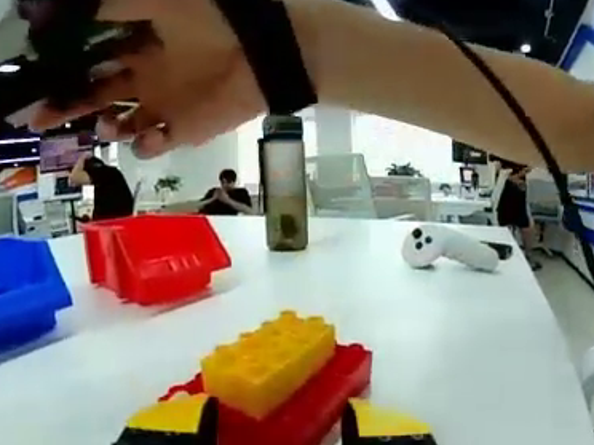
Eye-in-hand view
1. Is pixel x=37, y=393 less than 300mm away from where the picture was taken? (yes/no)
yes
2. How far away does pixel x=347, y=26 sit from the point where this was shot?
136mm
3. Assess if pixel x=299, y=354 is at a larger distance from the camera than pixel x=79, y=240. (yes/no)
no
